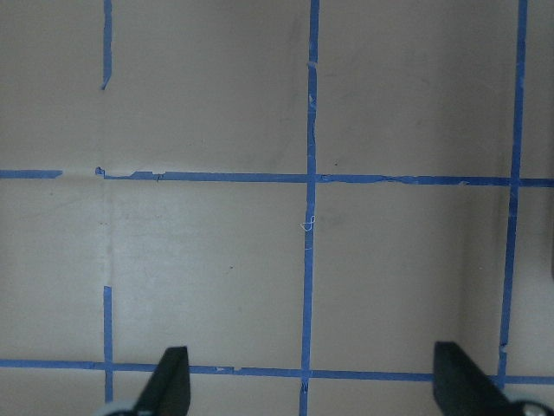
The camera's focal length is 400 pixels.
Q1. Tell me the distance between the camera and the spot at pixel column 350, row 327. (Unit: millimeters)
A1. Estimated at 492 mm.

Q2. Looking at this photo, what's the depth of the spot at pixel column 534, row 250, in millimeters?
A2. It's roughly 478 mm from the lens.

Q3. Need depth of the spot at pixel column 61, row 336 from the camera. (Unit: millimeters)
A3. About 505 mm.

